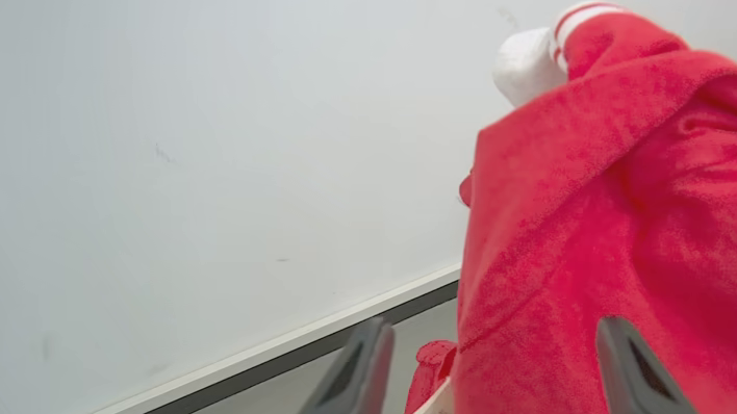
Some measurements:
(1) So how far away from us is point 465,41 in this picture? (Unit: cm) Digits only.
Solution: 67.7
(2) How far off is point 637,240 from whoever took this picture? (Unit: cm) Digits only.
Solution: 12.6
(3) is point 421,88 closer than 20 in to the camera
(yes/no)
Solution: No.
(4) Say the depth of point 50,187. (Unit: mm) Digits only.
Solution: 587
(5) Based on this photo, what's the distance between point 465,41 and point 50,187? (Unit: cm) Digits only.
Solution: 48.7
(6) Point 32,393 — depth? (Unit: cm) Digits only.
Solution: 67.9
